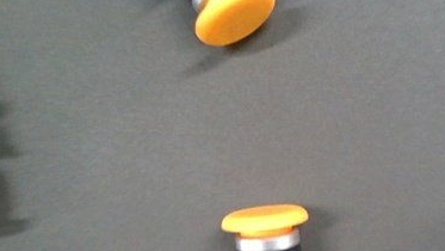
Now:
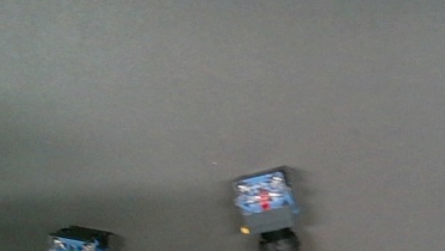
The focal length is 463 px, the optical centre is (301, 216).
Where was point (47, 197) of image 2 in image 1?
out of view
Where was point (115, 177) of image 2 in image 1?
out of view
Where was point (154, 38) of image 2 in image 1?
out of view
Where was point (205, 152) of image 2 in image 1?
out of view
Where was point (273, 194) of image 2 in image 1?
out of view
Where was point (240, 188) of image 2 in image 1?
out of view
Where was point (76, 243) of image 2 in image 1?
out of view
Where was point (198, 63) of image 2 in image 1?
out of view
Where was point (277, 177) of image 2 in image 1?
out of view
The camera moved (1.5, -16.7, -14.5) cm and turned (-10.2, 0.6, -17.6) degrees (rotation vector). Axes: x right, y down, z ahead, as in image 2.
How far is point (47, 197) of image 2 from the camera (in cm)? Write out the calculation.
Match in image 1: out of view, so can't triangulate
Depth by eye ≈ 34.4 cm
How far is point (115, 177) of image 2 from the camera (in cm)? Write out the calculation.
Match in image 1: out of view, so can't triangulate
Depth by eye ≈ 33.7 cm
